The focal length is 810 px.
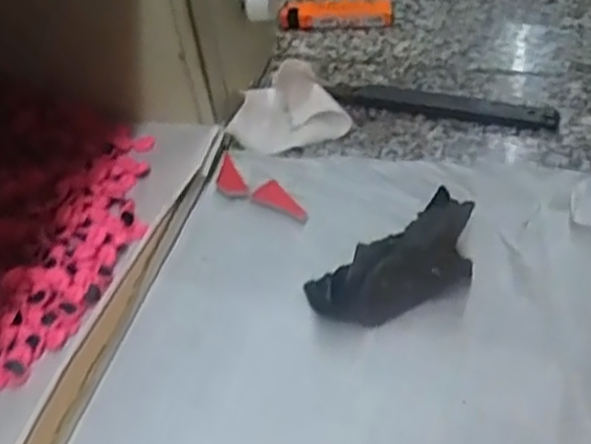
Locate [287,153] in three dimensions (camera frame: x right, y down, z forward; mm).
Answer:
(-5, -40, 475)

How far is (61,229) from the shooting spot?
406mm

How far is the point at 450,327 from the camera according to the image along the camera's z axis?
366 millimetres

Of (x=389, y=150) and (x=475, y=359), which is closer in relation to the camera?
(x=475, y=359)

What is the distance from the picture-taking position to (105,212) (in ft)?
1.37

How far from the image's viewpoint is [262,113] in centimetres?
49.1

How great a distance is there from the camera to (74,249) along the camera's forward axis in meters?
0.40

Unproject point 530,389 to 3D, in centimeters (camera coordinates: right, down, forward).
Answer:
(10.1, 7.1, 34.3)

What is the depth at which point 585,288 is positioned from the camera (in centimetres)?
37.3

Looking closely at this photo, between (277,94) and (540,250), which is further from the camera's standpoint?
(277,94)

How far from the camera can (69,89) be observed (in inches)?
19.19

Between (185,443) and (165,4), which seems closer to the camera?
(185,443)

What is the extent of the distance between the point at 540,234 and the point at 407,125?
0.395ft

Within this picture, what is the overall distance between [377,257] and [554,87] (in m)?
0.19

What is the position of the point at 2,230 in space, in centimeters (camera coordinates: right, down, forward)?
(-14.1, 0.4, 39.8)

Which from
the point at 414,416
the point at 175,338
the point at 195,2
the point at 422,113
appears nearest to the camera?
the point at 414,416

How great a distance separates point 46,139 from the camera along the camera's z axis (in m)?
0.45

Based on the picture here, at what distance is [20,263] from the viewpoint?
0.40m

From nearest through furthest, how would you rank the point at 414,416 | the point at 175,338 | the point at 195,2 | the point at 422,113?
1. the point at 414,416
2. the point at 175,338
3. the point at 195,2
4. the point at 422,113

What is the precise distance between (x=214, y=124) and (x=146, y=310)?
0.12 metres

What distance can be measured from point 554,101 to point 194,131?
0.21 metres

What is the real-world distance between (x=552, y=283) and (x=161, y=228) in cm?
19.5

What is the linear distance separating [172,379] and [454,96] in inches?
9.67
